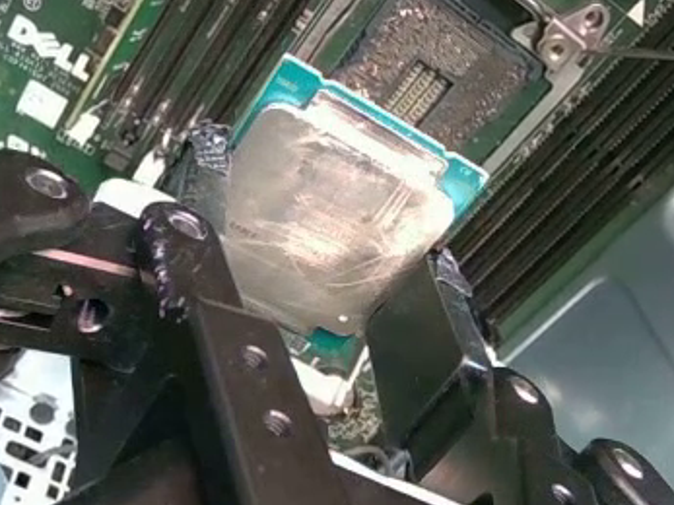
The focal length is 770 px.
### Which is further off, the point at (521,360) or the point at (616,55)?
point at (521,360)

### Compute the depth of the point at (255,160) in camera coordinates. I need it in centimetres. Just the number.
13.7

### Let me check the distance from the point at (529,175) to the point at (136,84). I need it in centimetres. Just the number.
12.7

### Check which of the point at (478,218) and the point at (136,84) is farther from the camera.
point at (478,218)

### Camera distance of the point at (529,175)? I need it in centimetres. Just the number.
25.6

